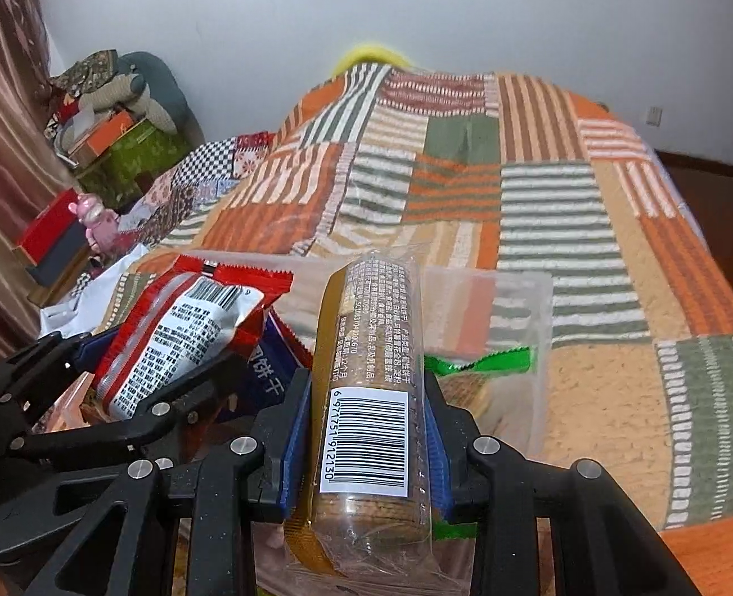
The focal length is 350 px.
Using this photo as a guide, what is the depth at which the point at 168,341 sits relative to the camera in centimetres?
12.9

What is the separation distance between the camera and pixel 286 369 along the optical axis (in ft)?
0.63

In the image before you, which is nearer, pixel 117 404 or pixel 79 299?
pixel 117 404

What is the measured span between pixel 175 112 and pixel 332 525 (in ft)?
5.59

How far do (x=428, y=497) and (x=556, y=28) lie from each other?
1498 millimetres

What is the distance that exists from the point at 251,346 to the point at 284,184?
1.142 feet

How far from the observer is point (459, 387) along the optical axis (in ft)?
0.48

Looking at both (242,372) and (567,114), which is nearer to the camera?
(242,372)

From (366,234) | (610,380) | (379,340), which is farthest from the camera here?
(366,234)

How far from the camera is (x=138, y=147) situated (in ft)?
3.84

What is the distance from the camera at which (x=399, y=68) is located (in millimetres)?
555

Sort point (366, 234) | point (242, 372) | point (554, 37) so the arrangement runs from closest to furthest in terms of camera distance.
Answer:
point (242, 372) < point (366, 234) < point (554, 37)

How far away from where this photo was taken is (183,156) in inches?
55.76

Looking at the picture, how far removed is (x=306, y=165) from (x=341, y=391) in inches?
16.08

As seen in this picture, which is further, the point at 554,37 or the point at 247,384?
the point at 554,37

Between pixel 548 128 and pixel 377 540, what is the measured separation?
518 millimetres

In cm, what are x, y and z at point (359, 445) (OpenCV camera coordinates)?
(-0.2, 3.8, 8.5)

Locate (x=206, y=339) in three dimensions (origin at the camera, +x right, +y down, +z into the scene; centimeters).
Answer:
(-6.5, 1.7, 13.0)

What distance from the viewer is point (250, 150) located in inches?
33.41

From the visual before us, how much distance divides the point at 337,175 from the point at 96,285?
0.63 meters

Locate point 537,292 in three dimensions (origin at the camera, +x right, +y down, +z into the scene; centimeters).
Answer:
(8.0, -0.3, 15.0)

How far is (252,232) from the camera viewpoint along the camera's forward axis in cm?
40.2

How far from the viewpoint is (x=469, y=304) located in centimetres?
26.2
